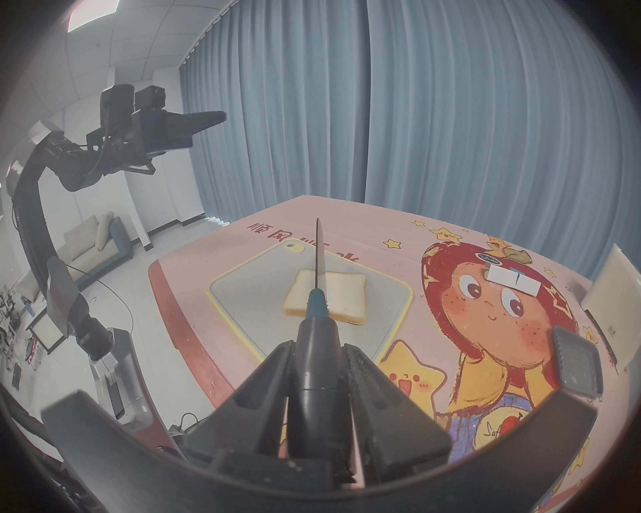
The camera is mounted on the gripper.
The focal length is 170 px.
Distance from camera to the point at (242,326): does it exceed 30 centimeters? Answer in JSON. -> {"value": false}
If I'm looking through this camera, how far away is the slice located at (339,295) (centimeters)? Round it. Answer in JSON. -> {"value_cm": 21}
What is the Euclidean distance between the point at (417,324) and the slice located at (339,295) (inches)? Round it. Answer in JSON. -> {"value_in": 4}
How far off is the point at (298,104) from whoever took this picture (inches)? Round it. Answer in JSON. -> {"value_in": 39}
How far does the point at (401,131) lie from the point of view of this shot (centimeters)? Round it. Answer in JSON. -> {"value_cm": 74}
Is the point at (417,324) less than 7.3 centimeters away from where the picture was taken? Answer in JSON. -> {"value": false}
